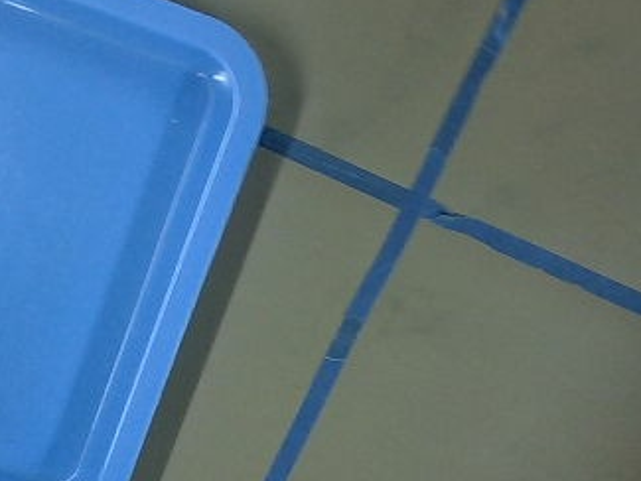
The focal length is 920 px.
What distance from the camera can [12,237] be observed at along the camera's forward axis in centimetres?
43.0

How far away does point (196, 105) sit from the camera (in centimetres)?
42.2

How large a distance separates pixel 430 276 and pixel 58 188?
0.599 feet

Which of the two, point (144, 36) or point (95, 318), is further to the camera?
point (95, 318)

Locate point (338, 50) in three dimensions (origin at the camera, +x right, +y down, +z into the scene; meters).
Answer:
(0.008, -0.087, 0.423)

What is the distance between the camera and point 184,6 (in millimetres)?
386

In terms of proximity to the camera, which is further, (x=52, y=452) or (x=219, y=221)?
(x=52, y=452)

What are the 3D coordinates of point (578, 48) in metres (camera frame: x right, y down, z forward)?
(0.116, -0.087, 0.429)

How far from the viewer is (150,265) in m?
0.435

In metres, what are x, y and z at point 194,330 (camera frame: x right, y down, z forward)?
(-0.061, 0.044, 0.444)

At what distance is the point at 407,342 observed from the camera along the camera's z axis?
1.478ft

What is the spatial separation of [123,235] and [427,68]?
0.162 metres

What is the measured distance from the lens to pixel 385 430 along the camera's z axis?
458 millimetres

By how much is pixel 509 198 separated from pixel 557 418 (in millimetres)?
112

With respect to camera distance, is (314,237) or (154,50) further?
(314,237)

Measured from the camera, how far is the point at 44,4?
402mm

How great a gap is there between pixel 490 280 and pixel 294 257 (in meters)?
0.093

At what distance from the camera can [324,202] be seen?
1.429ft

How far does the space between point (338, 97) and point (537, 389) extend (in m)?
0.171

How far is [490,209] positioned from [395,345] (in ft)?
0.258

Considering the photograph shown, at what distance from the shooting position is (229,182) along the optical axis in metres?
0.400
